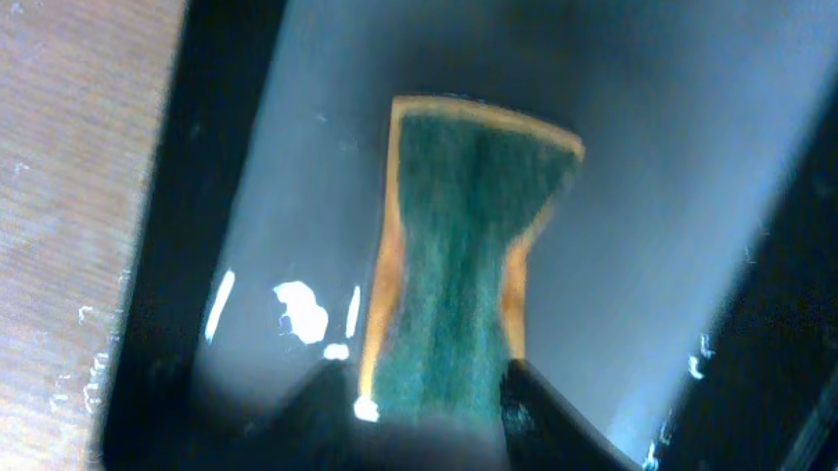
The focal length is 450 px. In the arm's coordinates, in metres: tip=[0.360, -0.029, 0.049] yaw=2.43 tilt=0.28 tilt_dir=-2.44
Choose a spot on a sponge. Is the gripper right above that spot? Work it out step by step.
Sponge: at (484, 161)
Spot straight below the gripper: (417, 324)
Error right in the picture: about 0.016 m
Error up in the picture: about 0.046 m
Picture right, in the arm's axes = (cos(yaw), sin(yaw)) = (cos(2.43), sin(2.43)) = (-0.757, 0.653)
Picture up, in the arm's axes = (-sin(yaw), cos(yaw)) = (-0.653, -0.757)
Move = error right * picture right + error up * picture up = 0.016 * (-0.757, 0.653) + 0.046 * (-0.653, -0.757) = (-0.042, -0.024) m
Target = tip + move = (0.360, -0.029) + (-0.042, -0.024) = (0.318, -0.053) m
Distance to move = sqrt((-0.042)^2 + (-0.024)^2) = 0.048 m
Lined up (within 0.02 m)? 0.048 >= 0.02, so no
